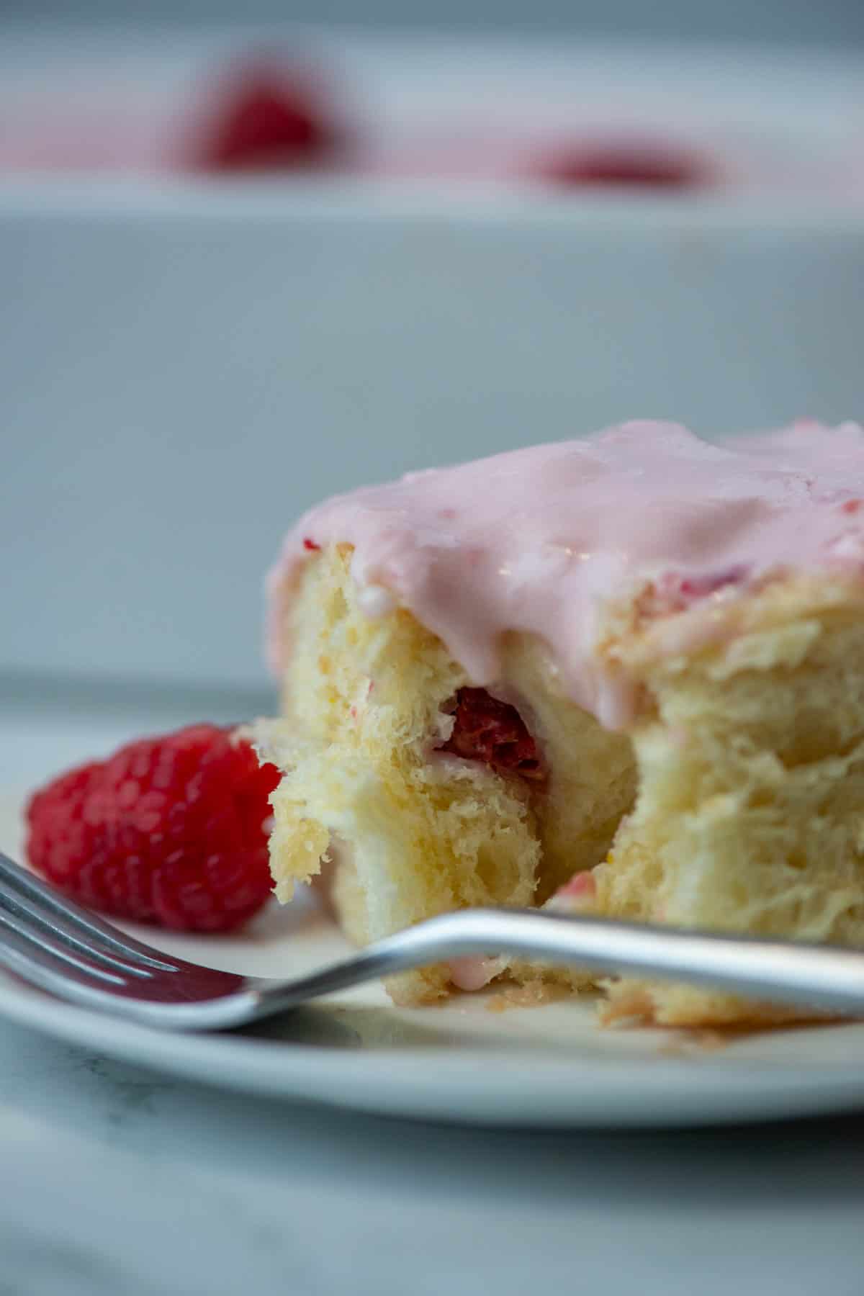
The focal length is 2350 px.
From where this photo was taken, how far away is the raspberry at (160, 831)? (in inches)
9.4 inches.
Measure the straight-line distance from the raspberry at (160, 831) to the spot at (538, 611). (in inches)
2.0 inches.
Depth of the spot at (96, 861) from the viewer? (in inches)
9.3 inches.
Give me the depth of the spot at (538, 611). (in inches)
8.2 inches.
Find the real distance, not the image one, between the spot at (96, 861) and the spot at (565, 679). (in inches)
2.2 inches.
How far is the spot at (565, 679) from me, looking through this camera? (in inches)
8.2 inches.
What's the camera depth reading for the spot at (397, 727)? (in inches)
8.6 inches.
